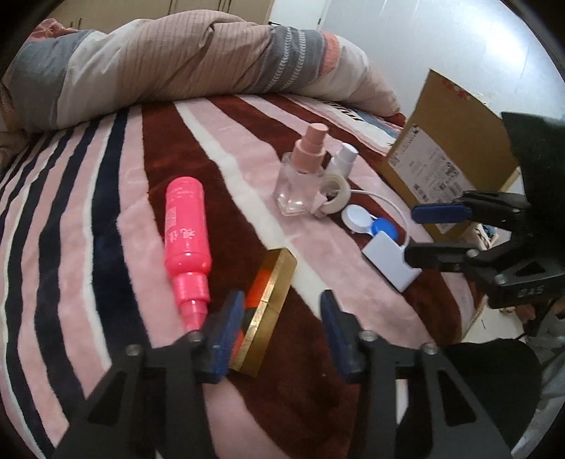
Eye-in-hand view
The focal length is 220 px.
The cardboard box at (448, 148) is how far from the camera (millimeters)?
179 mm

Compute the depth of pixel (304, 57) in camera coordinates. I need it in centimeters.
38.1 cm

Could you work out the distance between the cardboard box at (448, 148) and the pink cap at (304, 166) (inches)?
7.2 in

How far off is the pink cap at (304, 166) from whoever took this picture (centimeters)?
16.5 cm

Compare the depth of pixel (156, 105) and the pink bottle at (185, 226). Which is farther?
Pixel (156, 105)

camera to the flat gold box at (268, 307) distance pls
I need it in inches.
4.8 in

